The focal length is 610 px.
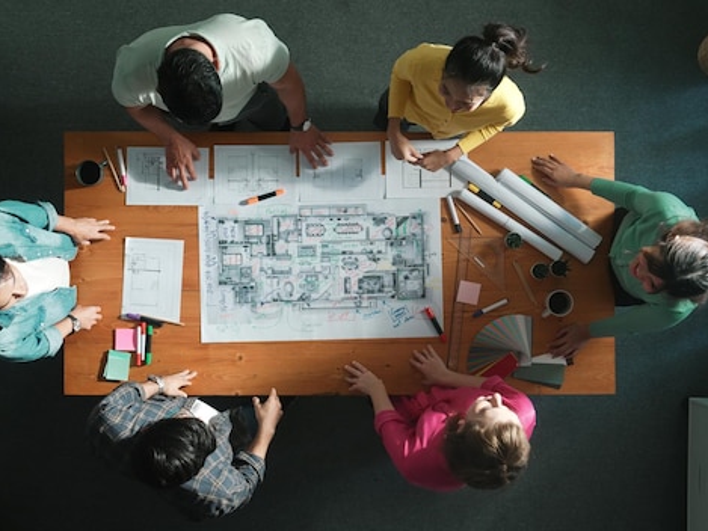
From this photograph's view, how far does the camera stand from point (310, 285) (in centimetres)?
195

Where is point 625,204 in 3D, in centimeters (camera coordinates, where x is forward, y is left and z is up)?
(189, -83, 19)

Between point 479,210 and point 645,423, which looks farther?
point 645,423

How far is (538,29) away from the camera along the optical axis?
267cm

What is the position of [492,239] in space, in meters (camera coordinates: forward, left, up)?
(1.97, -0.44, 0.08)

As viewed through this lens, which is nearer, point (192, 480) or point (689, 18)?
point (192, 480)

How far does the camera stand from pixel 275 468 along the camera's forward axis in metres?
2.60

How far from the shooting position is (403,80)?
1.92m

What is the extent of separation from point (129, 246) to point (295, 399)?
2.83 feet

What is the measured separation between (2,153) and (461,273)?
202 cm

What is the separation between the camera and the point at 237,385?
1927 millimetres

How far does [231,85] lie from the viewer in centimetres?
175

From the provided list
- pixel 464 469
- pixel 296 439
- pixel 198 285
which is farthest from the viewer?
pixel 296 439

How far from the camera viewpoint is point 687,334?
2.68 metres

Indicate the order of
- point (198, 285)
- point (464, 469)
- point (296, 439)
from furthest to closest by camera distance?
point (296, 439) > point (198, 285) > point (464, 469)

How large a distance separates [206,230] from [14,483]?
1.55 meters

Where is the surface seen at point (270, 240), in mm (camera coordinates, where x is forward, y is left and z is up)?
(1946, 267, 80)

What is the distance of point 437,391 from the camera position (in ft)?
6.25

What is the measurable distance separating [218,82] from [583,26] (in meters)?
1.87

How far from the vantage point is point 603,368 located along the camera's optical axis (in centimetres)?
196

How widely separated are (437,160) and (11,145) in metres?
1.86

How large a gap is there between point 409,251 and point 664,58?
1.62 meters

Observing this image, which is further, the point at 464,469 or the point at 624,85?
the point at 624,85
